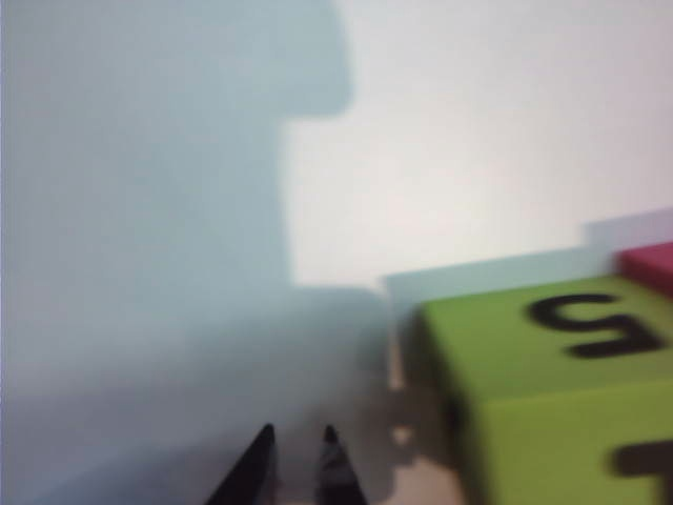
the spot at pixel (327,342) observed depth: 12.6 cm
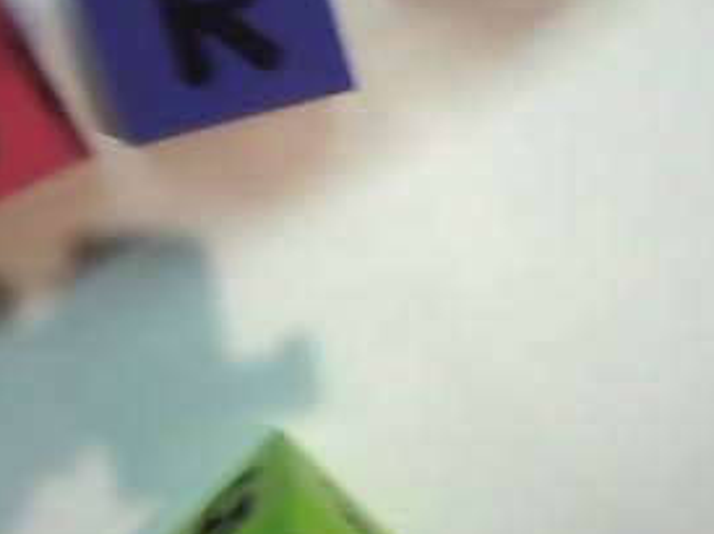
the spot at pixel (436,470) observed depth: 31.9 cm
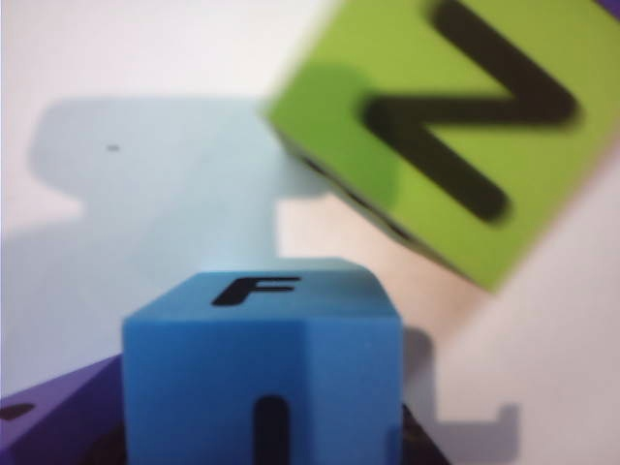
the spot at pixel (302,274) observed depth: 12.1 cm
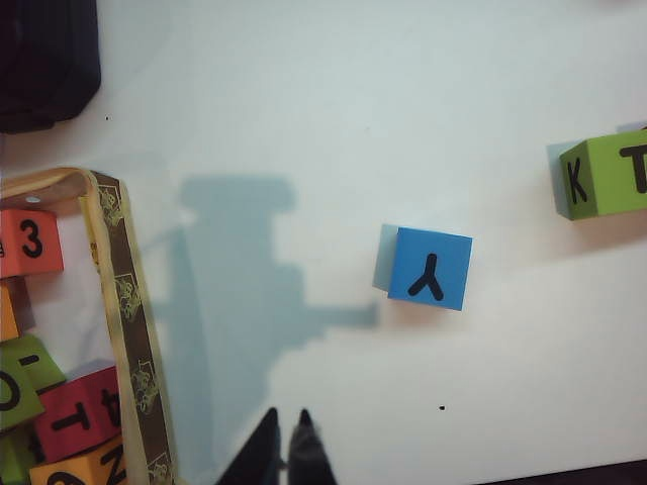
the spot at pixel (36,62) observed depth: 33.4 cm
